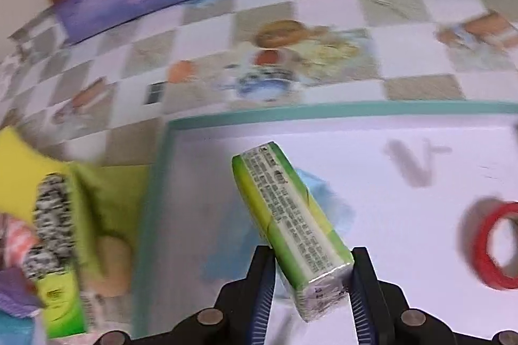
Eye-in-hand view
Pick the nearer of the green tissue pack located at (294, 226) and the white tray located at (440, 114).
I'd say the green tissue pack.
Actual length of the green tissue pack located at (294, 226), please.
Maybe 7.1 cm.
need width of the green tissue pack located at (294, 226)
About 2.2 cm, judging by the image.
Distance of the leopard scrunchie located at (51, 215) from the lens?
Roughly 17.3 cm.
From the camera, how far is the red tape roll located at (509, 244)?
Close to 18.8 cm.
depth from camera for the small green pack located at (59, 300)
I'd estimate 19.0 cm.
